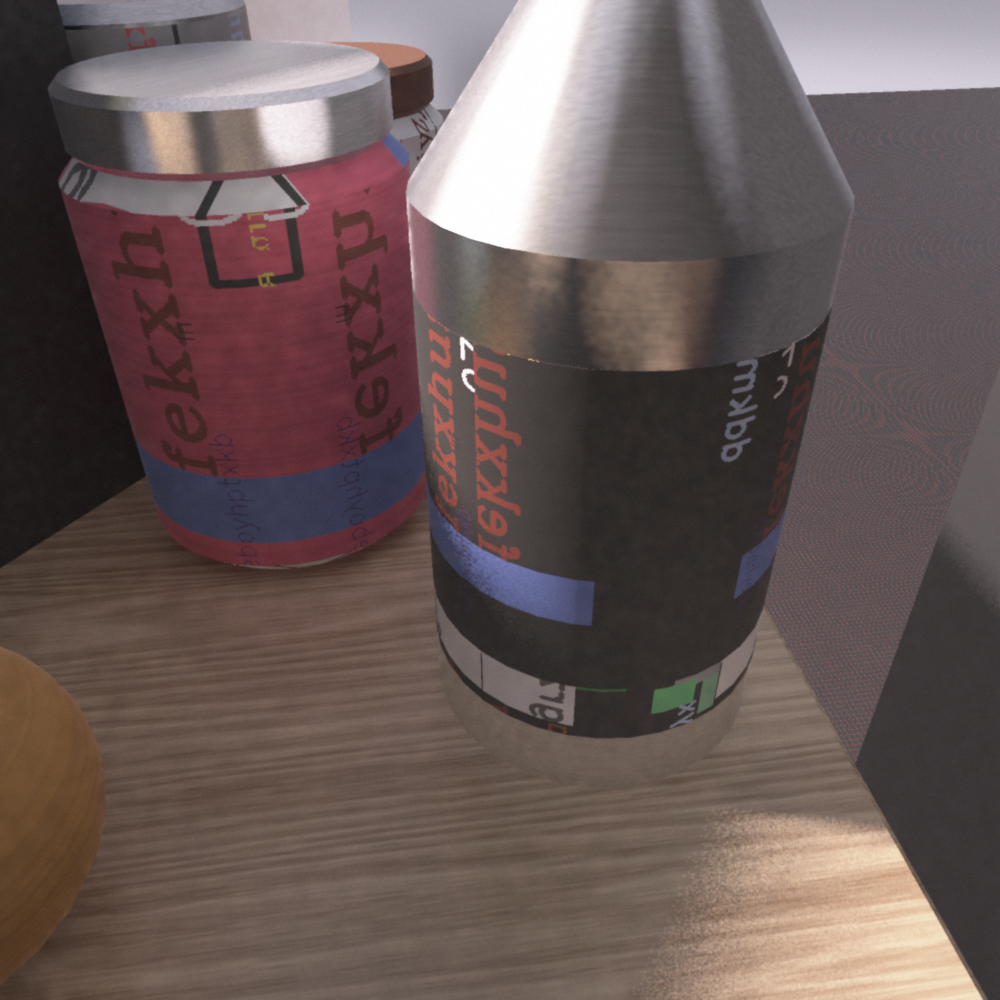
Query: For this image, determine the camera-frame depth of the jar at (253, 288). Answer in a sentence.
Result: Seen from the camera, the jar at (253, 288) lies at a depth of 177 millimetres.
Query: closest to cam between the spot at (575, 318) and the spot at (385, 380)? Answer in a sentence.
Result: The spot at (575, 318) and the spot at (385, 380) differ in depth, and the closer of them is the spot at (575, 318).
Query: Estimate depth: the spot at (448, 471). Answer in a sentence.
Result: By my estimate, the spot at (448, 471) is 147 millimetres from the camera.
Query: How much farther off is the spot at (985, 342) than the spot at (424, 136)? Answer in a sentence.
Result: How much farther the spot at (985, 342) is than the spot at (424, 136) from the camera: 1886 millimetres.
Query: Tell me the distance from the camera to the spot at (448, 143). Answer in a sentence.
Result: The range from the camera to the spot at (448, 143) is 125 millimetres.
